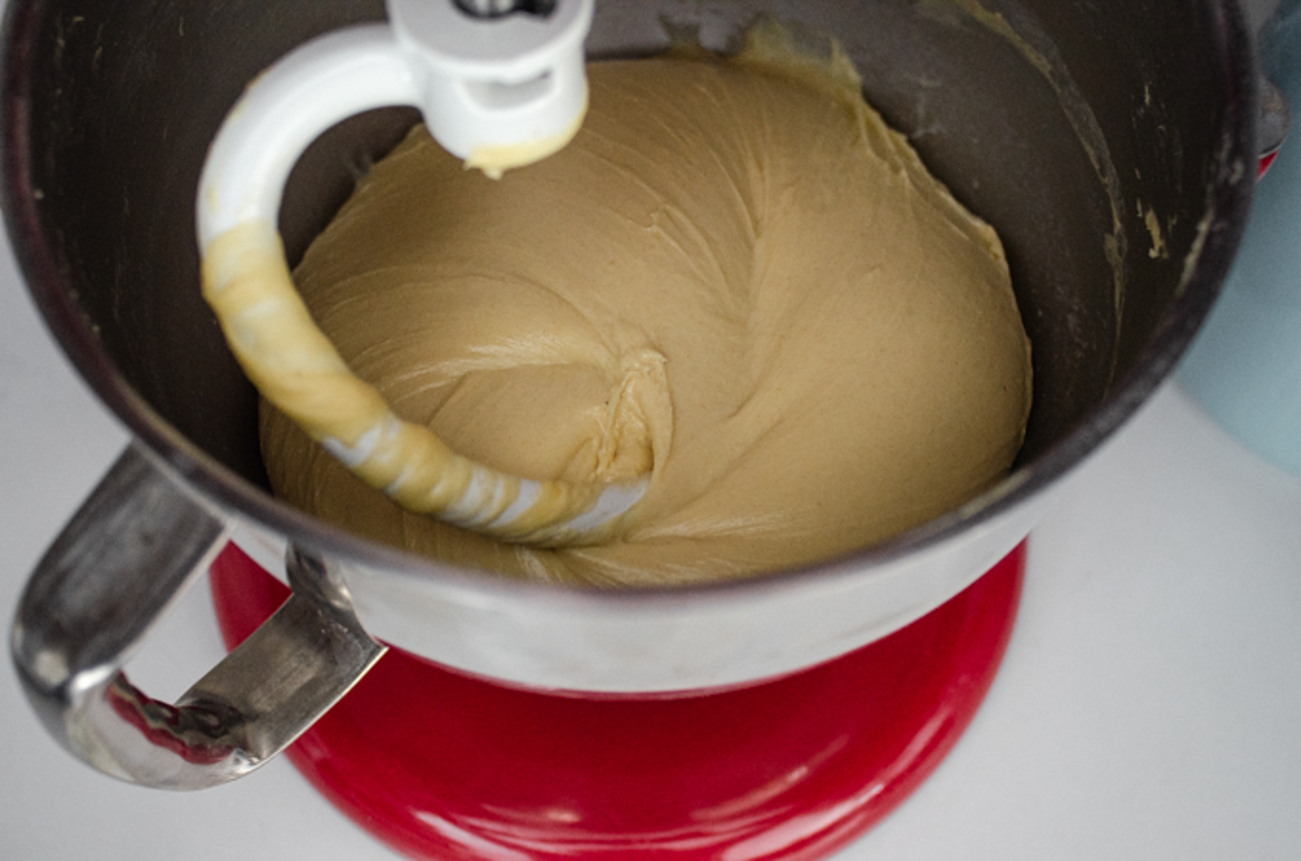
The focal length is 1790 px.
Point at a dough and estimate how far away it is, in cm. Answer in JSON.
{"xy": [676, 328], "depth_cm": 39.7}
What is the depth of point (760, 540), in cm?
37.1
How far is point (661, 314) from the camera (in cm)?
39.9
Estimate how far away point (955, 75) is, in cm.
41.8
